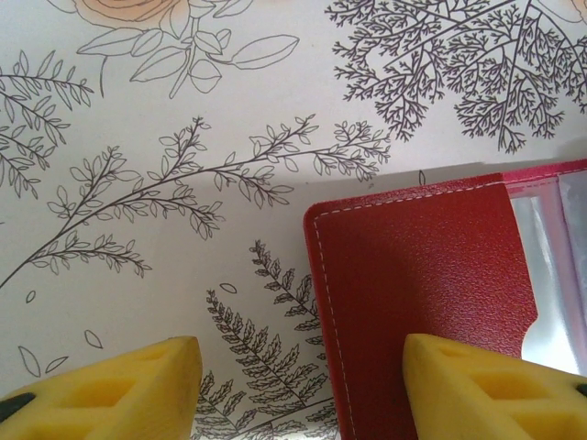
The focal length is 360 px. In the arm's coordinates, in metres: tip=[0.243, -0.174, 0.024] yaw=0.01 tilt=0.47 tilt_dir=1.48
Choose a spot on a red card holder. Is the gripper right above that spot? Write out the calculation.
Red card holder: at (426, 258)
Going straight down, the gripper lands at: (301, 337)
Gap right in the image ≈ 0.034 m
Gap up in the image ≈ 0.024 m
Image right, in the arm's axes = (cos(yaw), sin(yaw)) = (cos(0.01), sin(0.01)) = (1.000, 0.010)
Image up, in the arm's axes = (-sin(yaw), cos(yaw)) = (-0.010, 1.000)
Move = gap right · image right + gap up · image up = 0.034 · (1.000, 0.010) + 0.024 · (-0.010, 1.000) = (0.034, 0.024) m
Goal = tip + move = (0.243, -0.174) + (0.034, 0.024) = (0.277, -0.150) m
Distance to move = √(0.034² + 0.024²) = 0.042 m
Lined up (within 0.02 m)? 0.042 ≥ 0.02, so no
